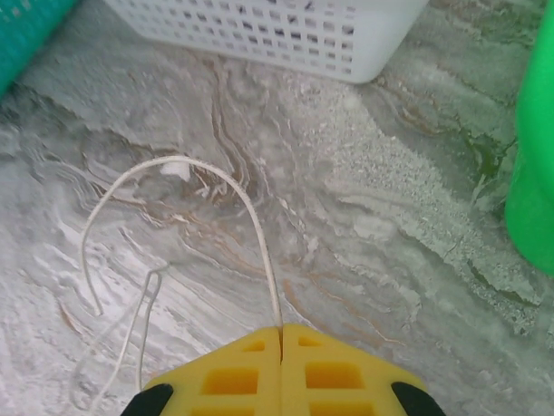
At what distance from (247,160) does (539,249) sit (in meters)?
0.168

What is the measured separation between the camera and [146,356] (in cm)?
19.3

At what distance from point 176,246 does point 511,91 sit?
0.799ft

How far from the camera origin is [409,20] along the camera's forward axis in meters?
0.181

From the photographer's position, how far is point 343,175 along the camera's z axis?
22.5cm

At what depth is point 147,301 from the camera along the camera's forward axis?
20.5 cm

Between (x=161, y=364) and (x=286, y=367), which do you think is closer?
(x=286, y=367)

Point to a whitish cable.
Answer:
[256, 224]

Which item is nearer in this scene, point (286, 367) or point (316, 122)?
point (286, 367)

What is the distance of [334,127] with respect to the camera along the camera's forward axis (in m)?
0.239

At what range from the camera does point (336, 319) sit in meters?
0.192

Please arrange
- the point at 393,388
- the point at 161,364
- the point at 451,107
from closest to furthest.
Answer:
the point at 393,388 < the point at 161,364 < the point at 451,107

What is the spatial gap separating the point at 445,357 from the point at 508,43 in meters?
0.223

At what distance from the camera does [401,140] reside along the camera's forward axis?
9.09 inches

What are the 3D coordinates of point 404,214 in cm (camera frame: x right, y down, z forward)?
(7.6, 0.4, 21.1)

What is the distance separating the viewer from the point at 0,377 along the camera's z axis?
195mm

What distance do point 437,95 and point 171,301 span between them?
0.717 ft

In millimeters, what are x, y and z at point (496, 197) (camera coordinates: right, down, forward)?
(131, -7, 210)
